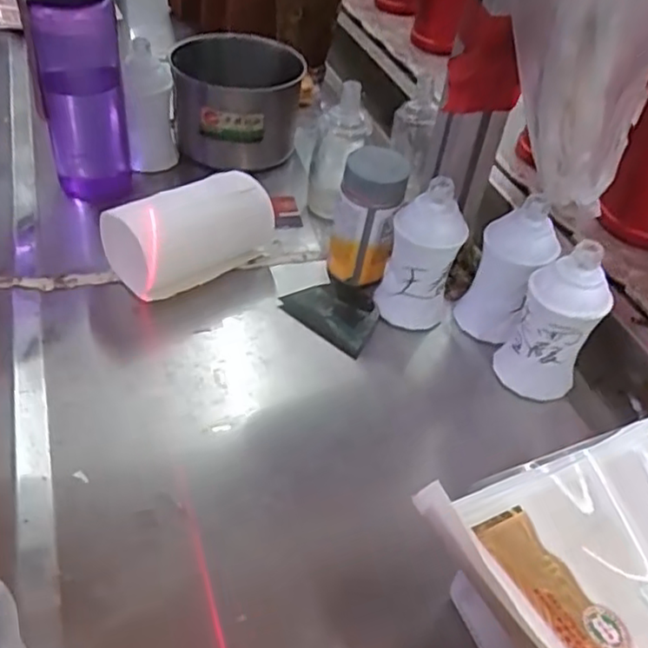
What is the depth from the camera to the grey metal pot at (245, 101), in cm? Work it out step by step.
Edge pixels: (238, 33), (238, 170)
True span across the line of sight ≈ 14.4 cm
Apparent span = 170 - 33 = 137 px
Focal length ≈ 650 px
Distance from the camera = focal length × true span / apparent span = 650 × 14.4 / 137 = 68.3 cm
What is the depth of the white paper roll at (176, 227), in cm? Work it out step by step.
Edge pixels: (108, 263), (273, 207)
True span across the line of sight ≈ 14.7 cm
Apparent span = √((273 - 108)² + (263 - 207)²) = 174 px
Distance from the camera = focal length × true span / apparent span = 650 × 14.7 / 174 = 54.9 cm
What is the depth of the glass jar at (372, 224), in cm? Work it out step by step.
Edge pixels: (384, 147), (351, 285)
True span across the line of sight ≈ 11.9 cm
Apparent span = √((384 - 351)² + (285 - 147)²) = 142 px
Distance from the camera = focal length × true span / apparent span = 650 × 11.9 / 142 = 54.5 cm
